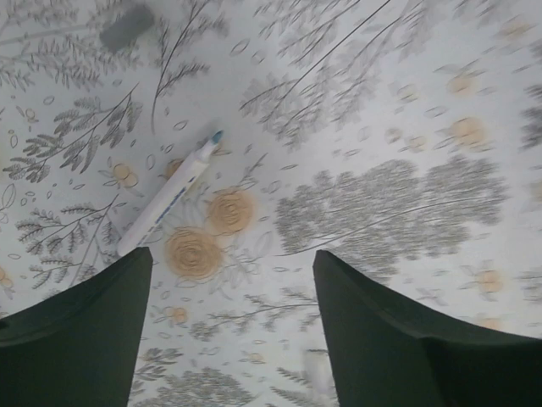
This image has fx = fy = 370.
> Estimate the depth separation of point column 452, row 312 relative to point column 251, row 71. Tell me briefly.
4.4 centimetres behind.
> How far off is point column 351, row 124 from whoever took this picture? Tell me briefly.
About 21.0 centimetres.
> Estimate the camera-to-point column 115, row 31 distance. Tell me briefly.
About 19.9 centimetres from the camera.
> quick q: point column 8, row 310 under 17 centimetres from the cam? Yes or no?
no
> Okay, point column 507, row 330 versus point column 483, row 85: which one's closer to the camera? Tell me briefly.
It's point column 483, row 85.
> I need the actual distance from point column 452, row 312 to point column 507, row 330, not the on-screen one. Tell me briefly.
3.8 centimetres or so.
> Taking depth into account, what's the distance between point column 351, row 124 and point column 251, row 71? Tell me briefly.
Somewhere around 6.3 centimetres.
